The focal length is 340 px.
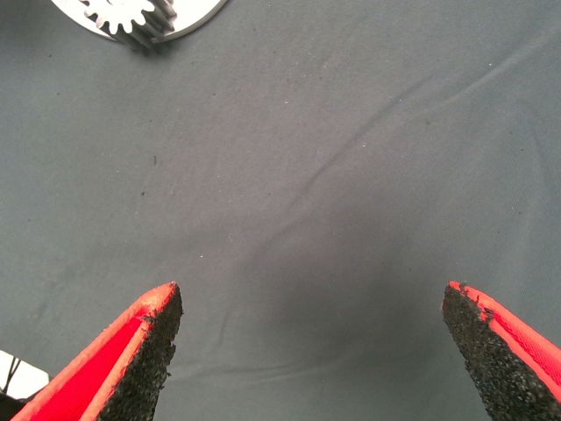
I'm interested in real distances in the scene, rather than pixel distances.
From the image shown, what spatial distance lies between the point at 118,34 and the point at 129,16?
1.3 cm

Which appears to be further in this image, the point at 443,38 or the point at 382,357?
the point at 382,357

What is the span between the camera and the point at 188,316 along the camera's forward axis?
0.739ft

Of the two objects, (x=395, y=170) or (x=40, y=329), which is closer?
(x=395, y=170)

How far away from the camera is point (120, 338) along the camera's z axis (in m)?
0.07

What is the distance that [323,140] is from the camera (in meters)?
0.21

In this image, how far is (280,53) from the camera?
0.658 feet

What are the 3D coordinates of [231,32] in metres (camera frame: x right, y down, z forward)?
(-0.030, -0.110, 0.200)

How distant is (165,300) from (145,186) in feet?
0.49

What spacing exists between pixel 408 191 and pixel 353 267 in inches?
2.30

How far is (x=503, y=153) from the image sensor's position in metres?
0.20

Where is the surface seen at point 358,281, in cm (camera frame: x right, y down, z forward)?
(4.9, 4.1, 21.6)

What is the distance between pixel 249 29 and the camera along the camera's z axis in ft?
0.65

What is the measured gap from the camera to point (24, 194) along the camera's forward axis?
0.722ft

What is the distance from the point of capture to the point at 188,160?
8.33 inches

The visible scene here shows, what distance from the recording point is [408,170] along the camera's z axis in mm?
206

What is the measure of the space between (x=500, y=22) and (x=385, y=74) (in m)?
0.07

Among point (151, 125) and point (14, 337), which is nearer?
point (151, 125)

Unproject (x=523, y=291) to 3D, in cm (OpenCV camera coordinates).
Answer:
(15.3, 4.7, 21.2)

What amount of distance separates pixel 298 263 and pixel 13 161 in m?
0.20

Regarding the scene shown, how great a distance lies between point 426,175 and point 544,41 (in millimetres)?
99
